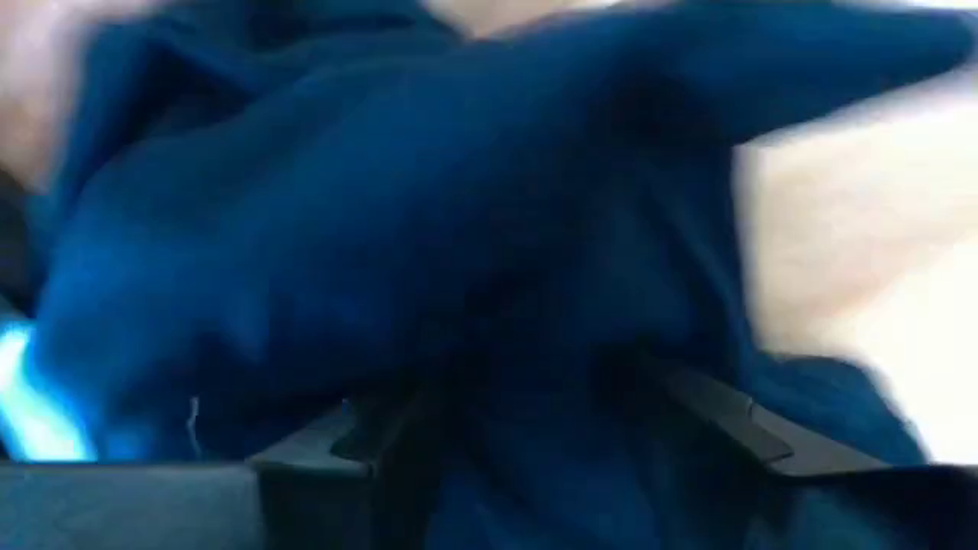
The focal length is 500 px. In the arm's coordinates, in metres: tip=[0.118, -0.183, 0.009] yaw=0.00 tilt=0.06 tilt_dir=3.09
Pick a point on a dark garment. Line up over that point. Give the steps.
Dark garment: pixel (375, 200)
Spot straight below the gripper: (538, 366)
Offset right in the picture ~ -0.031 m
Offset up in the picture ~ 0.039 m
Picture right, in the arm's axes = (cos(yaw), sin(yaw)) = (cos(0.00), sin(0.00)) = (1.000, 0.000)
Picture up, in the arm's axes = (-sin(yaw), cos(yaw)) = (0.000, 1.000)
Move = offset right * picture right + offset up * picture up = -0.031 * (1.000, 0.000) + 0.039 * (0.000, 1.000) = (-0.031, 0.039) m
Goal = tip + move = (0.118, -0.183) + (-0.031, 0.039) = (0.087, -0.144) m
Distance to move = sqrt((-0.031)**2 + 0.039**2) = 0.050 m
Already lined up (within 0.02 m)? 0.050 >= 0.02, so no
